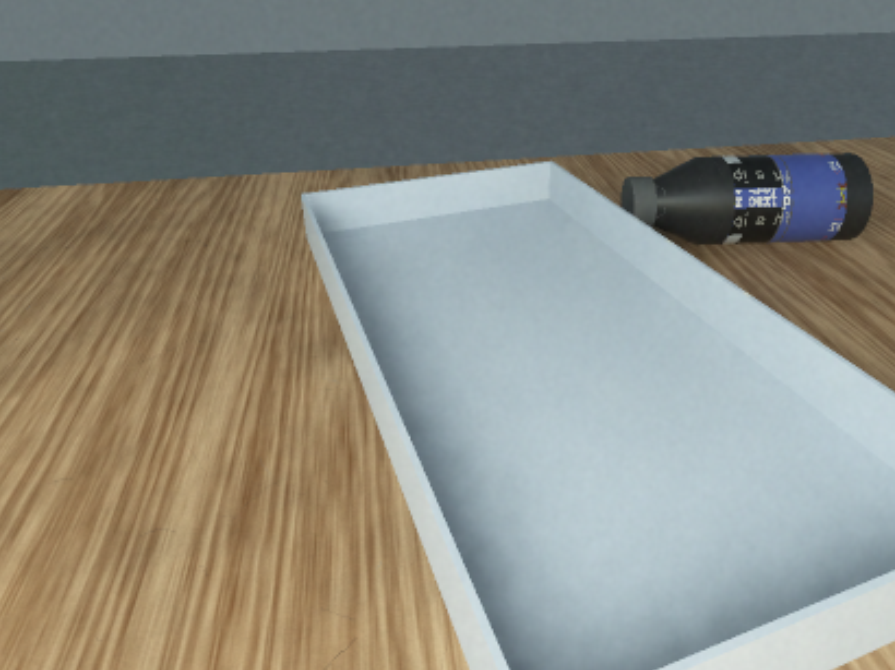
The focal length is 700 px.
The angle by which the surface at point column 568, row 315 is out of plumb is 90 deg.
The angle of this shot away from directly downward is 58 deg.
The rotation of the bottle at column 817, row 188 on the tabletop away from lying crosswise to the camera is 1 deg.
